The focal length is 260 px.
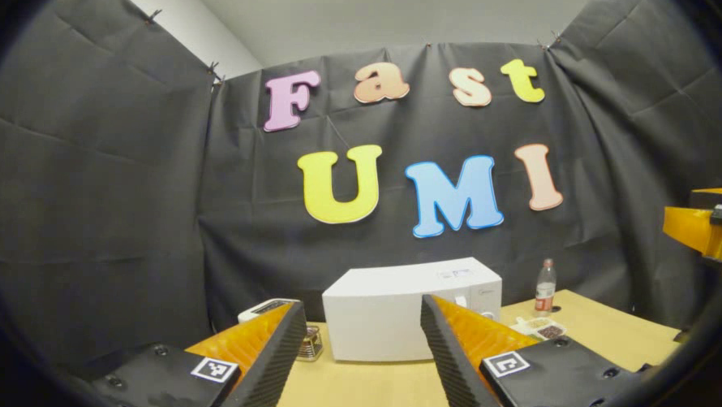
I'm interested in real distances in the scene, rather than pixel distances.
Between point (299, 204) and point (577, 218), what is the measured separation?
3.970 ft

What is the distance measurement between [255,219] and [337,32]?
2444 mm

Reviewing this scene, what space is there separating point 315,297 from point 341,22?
2.734 meters

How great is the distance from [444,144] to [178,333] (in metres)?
1.398

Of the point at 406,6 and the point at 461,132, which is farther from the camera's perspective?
the point at 406,6

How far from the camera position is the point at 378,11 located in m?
1.900

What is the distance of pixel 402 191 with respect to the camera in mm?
991

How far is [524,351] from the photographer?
67mm

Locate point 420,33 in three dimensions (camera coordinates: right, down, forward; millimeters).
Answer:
(651, -2029, 2152)

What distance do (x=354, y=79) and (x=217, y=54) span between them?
5.399 feet

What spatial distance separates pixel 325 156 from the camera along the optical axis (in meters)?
1.052

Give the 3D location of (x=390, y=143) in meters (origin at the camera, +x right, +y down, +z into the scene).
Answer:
(0.123, -0.280, 1.038)

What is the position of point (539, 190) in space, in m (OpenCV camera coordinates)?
(0.761, -0.046, 0.915)

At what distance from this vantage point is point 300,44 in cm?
231.3

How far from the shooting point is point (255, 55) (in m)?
2.428

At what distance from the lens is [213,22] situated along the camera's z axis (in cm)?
160.3

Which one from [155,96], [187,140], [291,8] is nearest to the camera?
[155,96]

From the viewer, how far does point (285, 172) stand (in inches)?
41.40

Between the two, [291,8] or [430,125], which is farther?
[291,8]

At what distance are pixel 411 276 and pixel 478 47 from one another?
1.320 meters

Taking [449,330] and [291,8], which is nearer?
[449,330]

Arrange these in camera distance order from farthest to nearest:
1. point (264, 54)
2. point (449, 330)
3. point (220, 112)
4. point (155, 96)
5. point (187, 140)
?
point (264, 54)
point (220, 112)
point (187, 140)
point (155, 96)
point (449, 330)

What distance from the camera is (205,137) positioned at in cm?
110.6
